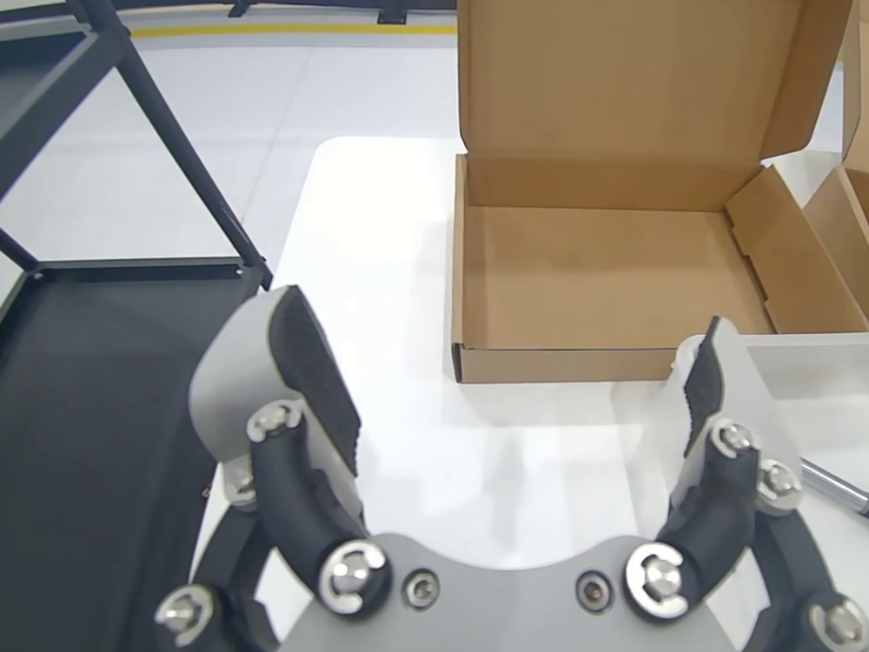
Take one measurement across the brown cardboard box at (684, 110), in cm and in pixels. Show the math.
True size ≈ 32.1 cm
Edges: (460, 110), (818, 111)
Apparent size = sqrt((818 - 460)^2 + (111 - 110)^2) = 358 px
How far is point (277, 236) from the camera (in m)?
1.255
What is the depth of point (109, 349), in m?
0.551
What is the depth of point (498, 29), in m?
0.340
